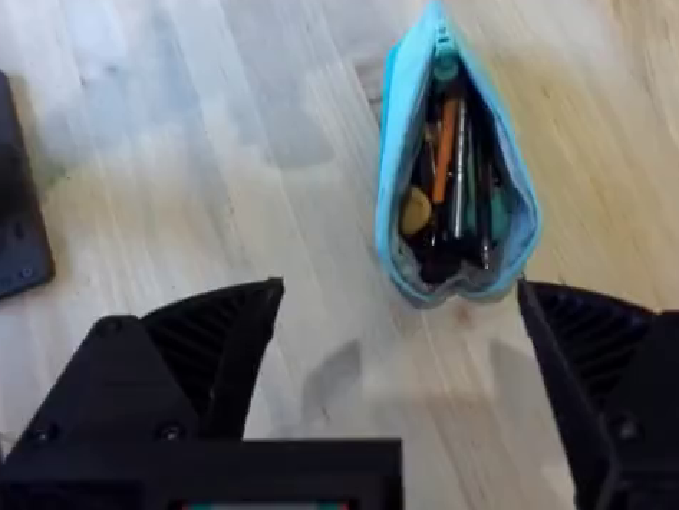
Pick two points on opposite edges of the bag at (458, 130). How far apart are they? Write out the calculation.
Real size ≈ 18.3 cm
Opposite edges: (458, 32), (458, 293)
Size in pixels = 293 - 32 = 261 px
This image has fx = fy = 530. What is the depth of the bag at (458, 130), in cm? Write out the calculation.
Depth = focal length * real size / size in pixels = 530 * 18.3 / 261 = 37.2 cm
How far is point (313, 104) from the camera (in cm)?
45.2
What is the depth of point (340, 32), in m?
0.467
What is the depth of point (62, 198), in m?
0.438
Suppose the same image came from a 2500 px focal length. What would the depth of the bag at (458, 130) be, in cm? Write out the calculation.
Depth = focal length * real size / size in pixels = 2500 * 18.3 / 261 = 175.3 cm
